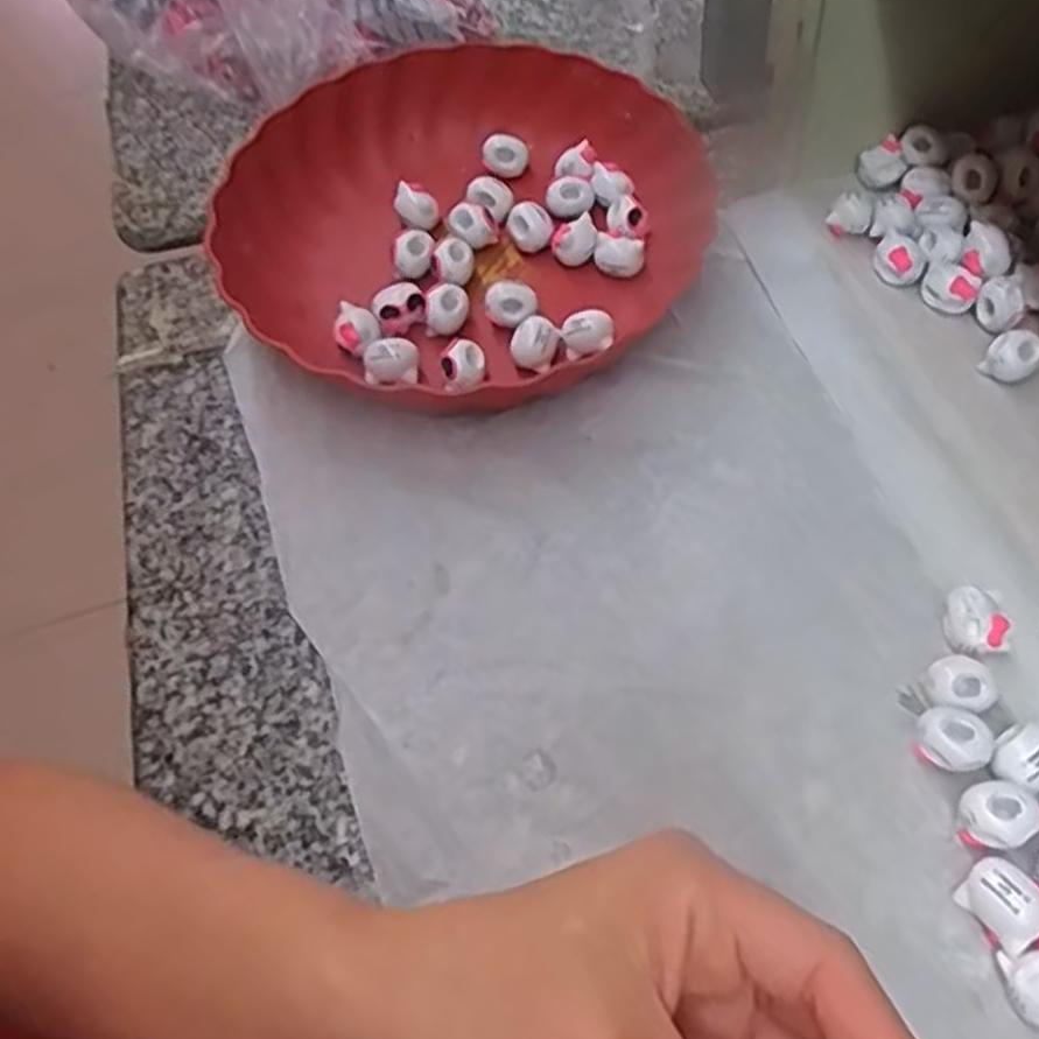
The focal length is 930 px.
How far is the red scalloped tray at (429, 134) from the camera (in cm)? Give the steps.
Opposite edges: (206, 227), (716, 227)
True span ≈ 26.9 cm
Apparent span = 716 - 206 = 510 px
Distance from the camera = focal length * true span / apparent span = 930 * 26.9 / 510 = 49.1 cm
